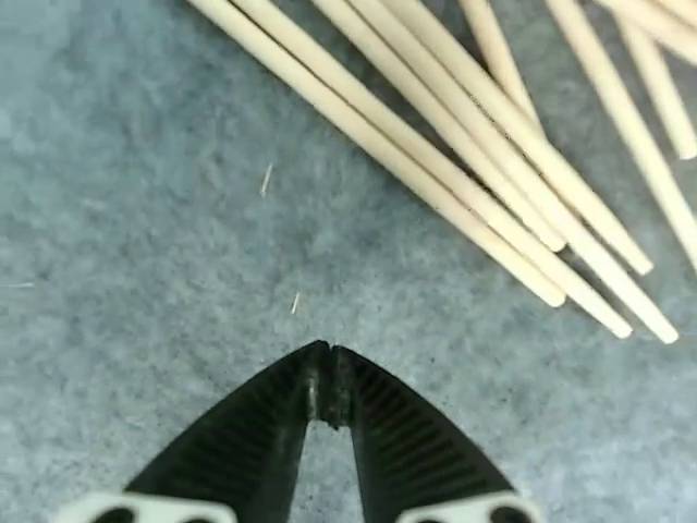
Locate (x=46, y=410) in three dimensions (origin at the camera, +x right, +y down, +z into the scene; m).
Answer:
(-0.094, 0.044, 0.147)

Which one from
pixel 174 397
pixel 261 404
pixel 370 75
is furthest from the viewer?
pixel 174 397

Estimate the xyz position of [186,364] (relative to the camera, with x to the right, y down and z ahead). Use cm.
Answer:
(-5.1, 3.0, 14.3)

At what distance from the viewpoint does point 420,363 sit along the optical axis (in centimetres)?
14.4

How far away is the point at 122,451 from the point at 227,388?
0.04 m

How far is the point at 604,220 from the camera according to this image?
133 millimetres

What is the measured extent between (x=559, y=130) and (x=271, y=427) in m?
0.10

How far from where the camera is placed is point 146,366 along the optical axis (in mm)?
143

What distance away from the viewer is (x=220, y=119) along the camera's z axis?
0.418 ft

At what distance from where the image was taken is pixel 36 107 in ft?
0.41

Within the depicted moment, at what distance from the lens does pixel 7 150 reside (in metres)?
0.13

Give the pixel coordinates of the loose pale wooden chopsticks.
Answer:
[437, 154]

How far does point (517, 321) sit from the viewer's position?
141 mm

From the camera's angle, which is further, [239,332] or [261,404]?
[239,332]

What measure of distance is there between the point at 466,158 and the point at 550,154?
0.070 ft

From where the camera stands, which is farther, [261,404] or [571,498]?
[571,498]

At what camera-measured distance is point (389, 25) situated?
0.12 meters
